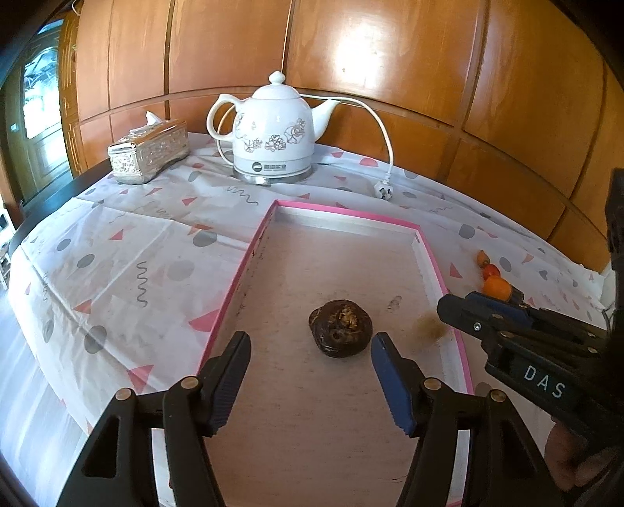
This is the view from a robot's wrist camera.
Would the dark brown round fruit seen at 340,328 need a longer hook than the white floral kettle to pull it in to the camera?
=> No
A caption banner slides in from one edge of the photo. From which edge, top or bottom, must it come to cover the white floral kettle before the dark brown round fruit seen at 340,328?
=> Top
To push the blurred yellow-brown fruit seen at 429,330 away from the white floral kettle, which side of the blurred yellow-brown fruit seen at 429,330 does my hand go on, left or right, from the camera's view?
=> Left
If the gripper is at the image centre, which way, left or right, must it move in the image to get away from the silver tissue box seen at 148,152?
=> Right
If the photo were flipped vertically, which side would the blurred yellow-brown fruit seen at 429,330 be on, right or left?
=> Right
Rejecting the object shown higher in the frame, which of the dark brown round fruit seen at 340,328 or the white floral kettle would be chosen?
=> The dark brown round fruit
